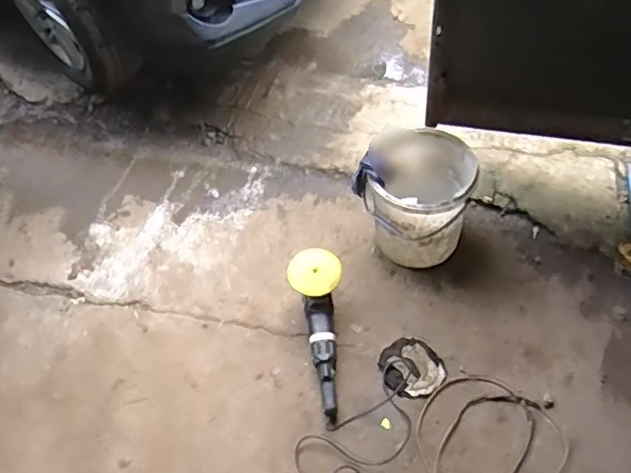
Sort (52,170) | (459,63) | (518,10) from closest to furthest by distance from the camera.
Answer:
(518,10) < (459,63) < (52,170)

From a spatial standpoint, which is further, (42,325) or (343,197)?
(343,197)

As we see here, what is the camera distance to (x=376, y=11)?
8.333 feet

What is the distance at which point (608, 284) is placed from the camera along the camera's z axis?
167.6cm

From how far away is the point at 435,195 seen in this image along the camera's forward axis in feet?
5.67

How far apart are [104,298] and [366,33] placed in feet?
4.86

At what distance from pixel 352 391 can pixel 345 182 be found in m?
0.75

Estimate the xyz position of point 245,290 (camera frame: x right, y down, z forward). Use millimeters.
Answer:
(-208, 160, 1781)

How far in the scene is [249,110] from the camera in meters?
2.23

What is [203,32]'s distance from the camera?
73.97 inches

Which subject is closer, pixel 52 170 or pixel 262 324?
pixel 262 324

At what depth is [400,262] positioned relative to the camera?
70.12 inches

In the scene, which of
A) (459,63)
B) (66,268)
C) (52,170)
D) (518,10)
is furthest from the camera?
(52,170)

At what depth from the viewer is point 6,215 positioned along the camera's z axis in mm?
2050

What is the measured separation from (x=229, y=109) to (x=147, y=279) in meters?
0.75

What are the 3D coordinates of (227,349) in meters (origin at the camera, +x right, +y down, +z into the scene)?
(-0.247, 0.315, 1.666)

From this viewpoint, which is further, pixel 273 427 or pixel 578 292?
pixel 578 292

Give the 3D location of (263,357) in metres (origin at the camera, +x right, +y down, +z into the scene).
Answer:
(-0.144, 0.334, 1.642)

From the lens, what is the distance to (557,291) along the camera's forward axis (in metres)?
1.69

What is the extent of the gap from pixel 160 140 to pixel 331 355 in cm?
111.6

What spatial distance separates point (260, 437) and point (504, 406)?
2.040ft

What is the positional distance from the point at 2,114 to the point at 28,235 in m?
0.74

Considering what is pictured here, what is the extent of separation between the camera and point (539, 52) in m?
1.55
